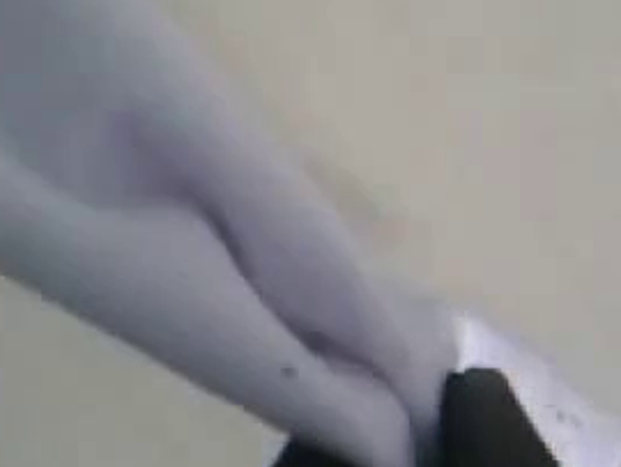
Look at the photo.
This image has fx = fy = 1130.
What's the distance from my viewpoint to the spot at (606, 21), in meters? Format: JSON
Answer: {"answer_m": 0.356}
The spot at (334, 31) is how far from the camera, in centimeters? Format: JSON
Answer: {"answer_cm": 35.9}
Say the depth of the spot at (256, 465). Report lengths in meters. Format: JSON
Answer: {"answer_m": 0.349}
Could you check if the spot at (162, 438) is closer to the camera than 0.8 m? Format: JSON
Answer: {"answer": true}
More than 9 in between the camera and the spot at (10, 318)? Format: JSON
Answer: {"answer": true}
